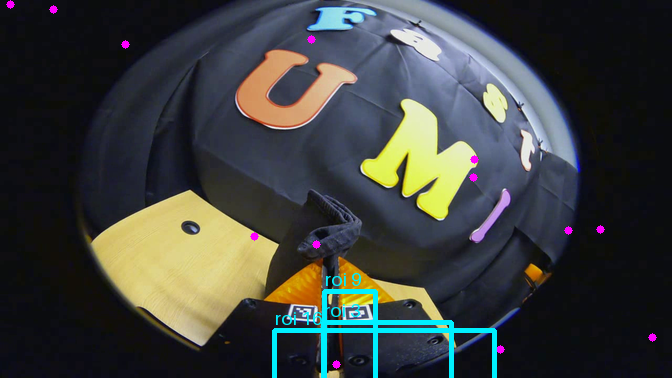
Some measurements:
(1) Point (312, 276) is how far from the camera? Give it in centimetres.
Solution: 10.5cm.
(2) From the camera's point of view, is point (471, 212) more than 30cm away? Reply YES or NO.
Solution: YES.
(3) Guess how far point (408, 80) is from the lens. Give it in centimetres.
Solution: 35.5cm.
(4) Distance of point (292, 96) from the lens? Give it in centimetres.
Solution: 36.9cm.
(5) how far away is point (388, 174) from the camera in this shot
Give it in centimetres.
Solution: 43.6cm.
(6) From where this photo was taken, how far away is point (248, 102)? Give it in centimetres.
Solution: 36.0cm.
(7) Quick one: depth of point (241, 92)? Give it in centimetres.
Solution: 34.8cm.
